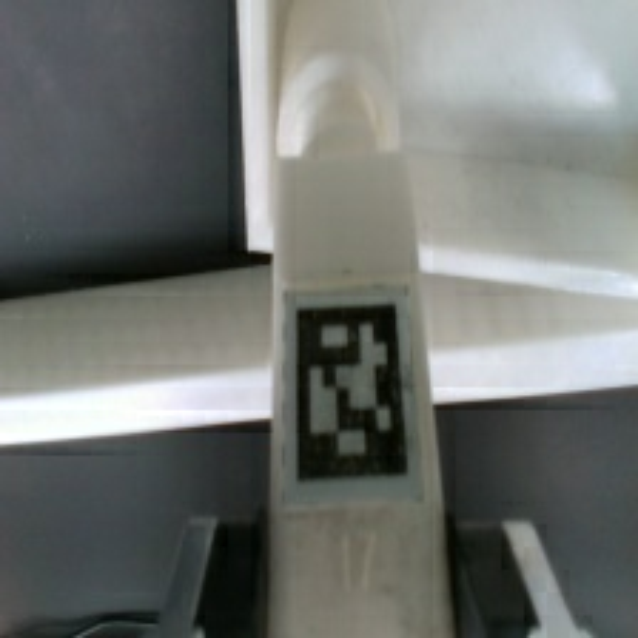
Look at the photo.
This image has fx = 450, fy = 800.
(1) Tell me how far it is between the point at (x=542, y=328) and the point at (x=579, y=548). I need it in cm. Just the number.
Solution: 20.8
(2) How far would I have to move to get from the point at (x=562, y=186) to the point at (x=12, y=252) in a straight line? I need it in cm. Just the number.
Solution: 21.2
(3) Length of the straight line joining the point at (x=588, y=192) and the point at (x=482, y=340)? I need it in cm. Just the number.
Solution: 4.3
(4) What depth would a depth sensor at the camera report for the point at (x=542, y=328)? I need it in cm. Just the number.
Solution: 16.2
